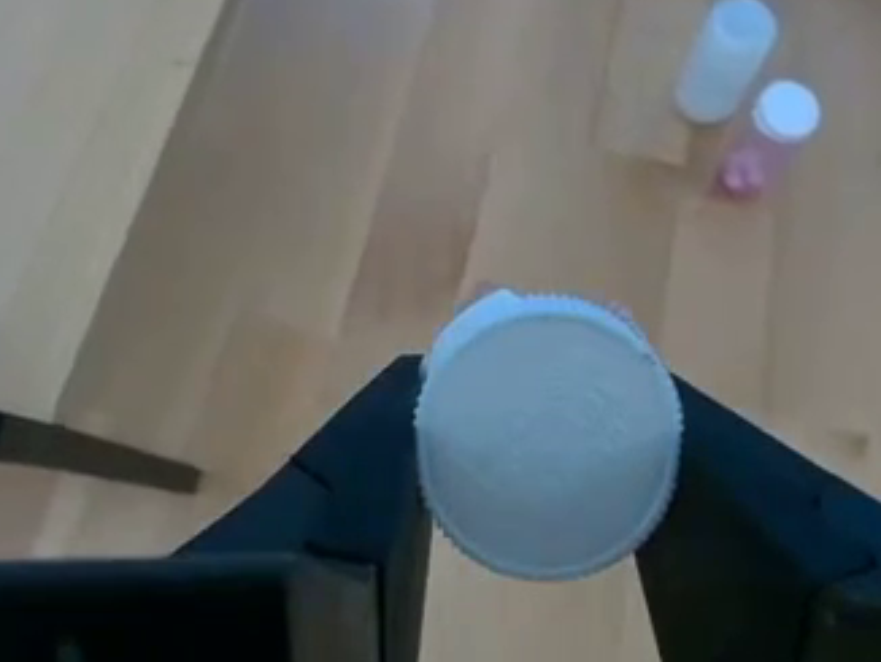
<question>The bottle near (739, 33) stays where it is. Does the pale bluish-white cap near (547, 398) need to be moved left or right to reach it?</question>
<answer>right</answer>
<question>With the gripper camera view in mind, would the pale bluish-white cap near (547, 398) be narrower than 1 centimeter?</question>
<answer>nope</answer>
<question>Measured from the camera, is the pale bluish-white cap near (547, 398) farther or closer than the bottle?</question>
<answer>closer</answer>
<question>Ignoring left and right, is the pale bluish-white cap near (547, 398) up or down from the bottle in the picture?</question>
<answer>down</answer>
